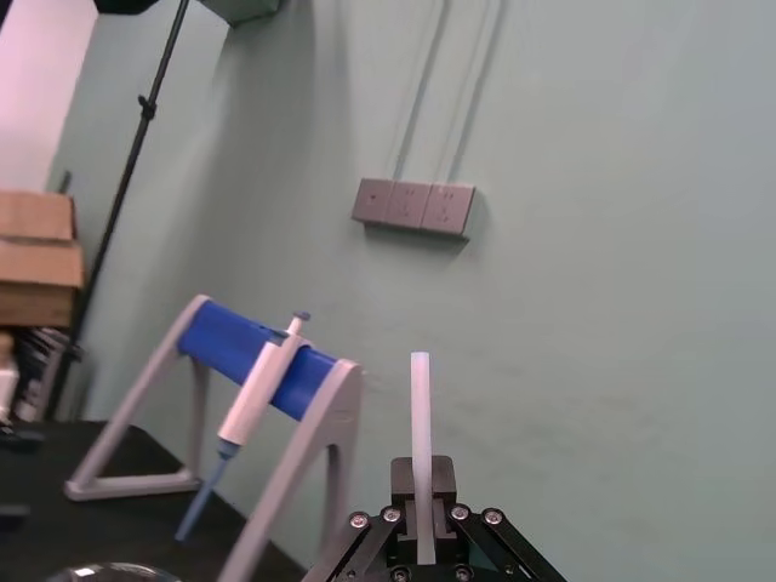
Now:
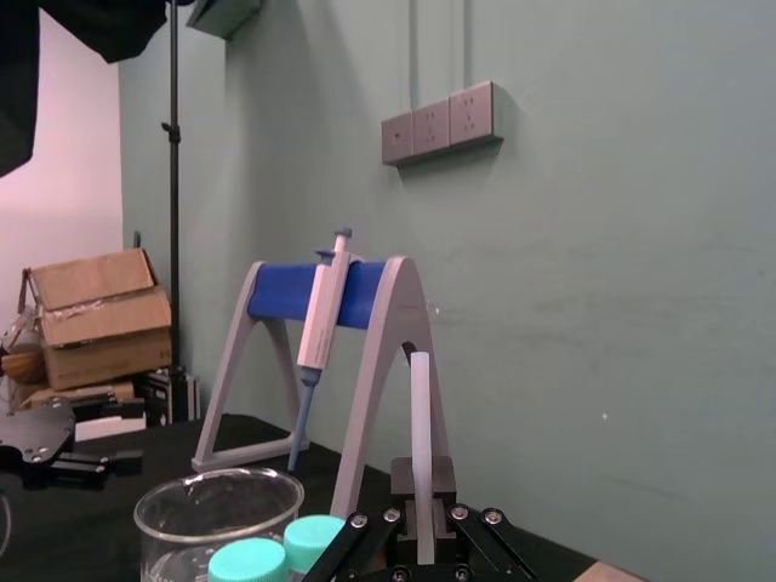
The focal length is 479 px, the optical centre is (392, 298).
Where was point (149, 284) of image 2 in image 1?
[67, 237]
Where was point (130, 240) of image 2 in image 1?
[57, 177]
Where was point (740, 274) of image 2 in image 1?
[632, 439]
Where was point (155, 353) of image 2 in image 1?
[49, 310]
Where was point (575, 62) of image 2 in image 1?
[551, 200]
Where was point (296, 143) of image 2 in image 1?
[271, 158]
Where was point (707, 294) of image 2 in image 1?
[602, 446]
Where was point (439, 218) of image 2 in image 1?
[389, 288]
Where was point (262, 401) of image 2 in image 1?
[155, 398]
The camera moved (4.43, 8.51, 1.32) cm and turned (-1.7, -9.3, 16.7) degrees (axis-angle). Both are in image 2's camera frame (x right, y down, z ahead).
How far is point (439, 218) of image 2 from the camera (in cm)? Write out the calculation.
In image 1: (389, 288)
Lens distortion: small
Without the rotation = (389, 288) rotated by (1.7, 9.3, -16.7) degrees = (461, 264)
Shift in y = 264 - 218 = 46 px
Pixels from centre = 264 - 298 = -34 px
Depth = (focal length * move down - pixels from centre * move ahead) / shift = (479 * 8.51 - (-34) * 1.32) / 46 = (4076.29 - (-44.88)) / 46 = 4121.17 / 46 = 89.6 cm
